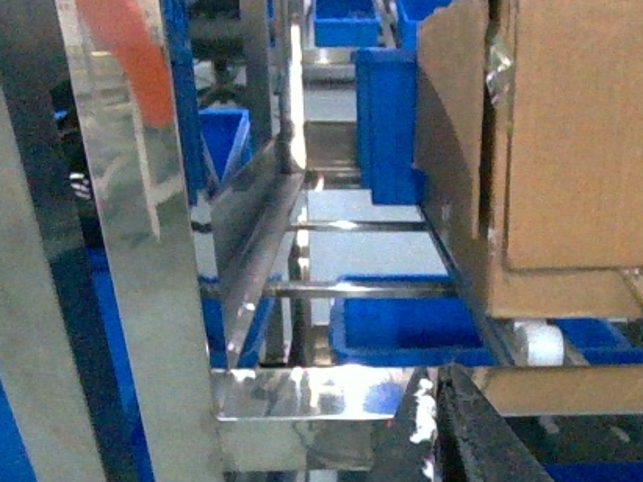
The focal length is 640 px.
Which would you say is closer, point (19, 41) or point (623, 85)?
point (19, 41)

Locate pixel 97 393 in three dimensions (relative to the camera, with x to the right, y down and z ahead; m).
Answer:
(-0.107, 0.074, 0.317)

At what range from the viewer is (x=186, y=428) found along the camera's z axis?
12.49 inches

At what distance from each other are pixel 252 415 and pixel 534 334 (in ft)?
0.579

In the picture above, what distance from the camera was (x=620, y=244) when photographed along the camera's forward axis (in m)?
0.346

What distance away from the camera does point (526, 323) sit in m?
0.386

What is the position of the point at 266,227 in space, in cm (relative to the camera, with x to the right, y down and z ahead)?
(-5.5, -1.4, 67.0)

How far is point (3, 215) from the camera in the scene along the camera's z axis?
26.7 centimetres

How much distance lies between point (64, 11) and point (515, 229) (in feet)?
0.791

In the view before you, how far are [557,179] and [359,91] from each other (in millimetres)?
465

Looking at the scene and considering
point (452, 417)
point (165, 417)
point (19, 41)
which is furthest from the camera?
point (165, 417)

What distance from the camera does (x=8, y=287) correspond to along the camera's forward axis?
274 mm

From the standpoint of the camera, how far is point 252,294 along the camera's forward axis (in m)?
0.494

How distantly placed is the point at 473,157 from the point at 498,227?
1.98 inches

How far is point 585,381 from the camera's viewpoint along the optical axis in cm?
31.3

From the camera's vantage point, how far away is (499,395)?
309 mm

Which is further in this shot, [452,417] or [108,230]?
[108,230]

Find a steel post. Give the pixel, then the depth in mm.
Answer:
(149,312), 286 mm
